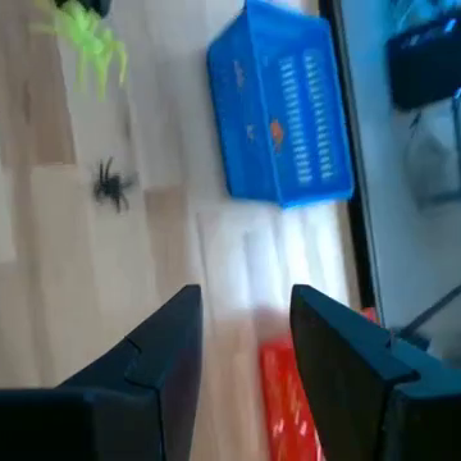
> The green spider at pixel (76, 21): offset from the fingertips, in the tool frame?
Left 5.2 centimeters, up 7.1 centimeters, forward 4.3 centimeters.
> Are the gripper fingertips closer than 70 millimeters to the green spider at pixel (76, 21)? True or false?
False.
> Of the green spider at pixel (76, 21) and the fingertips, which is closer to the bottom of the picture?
The fingertips.
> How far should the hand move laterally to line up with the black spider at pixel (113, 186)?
Left 7.5 centimeters.
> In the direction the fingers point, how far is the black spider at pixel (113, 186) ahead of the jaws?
16.5 centimeters.
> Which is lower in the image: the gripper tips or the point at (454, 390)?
The point at (454, 390).
